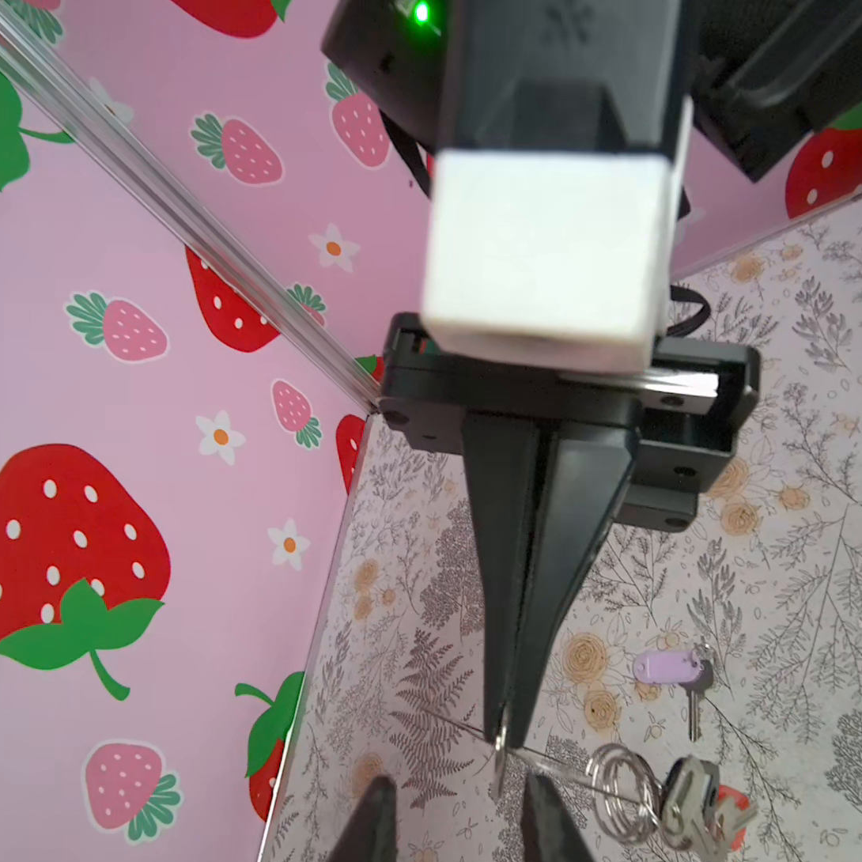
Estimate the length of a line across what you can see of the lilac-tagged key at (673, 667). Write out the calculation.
Physical size ≈ 4.8 cm
Edges: (633, 667), (701, 667)
Size in the image = 701 − 633 = 68 px
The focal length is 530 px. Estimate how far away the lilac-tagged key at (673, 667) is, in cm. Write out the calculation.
Depth = focal length × physical size ÷ size in the image = 530 × 4.8 ÷ 68 = 37.4 cm
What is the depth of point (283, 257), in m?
0.687
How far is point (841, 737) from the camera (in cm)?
32.1
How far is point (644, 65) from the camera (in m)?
0.061
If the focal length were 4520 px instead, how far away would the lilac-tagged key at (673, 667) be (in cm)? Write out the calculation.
Depth = focal length × physical size ÷ size in the image = 4520 × 4.8 ÷ 68 = 319.1 cm
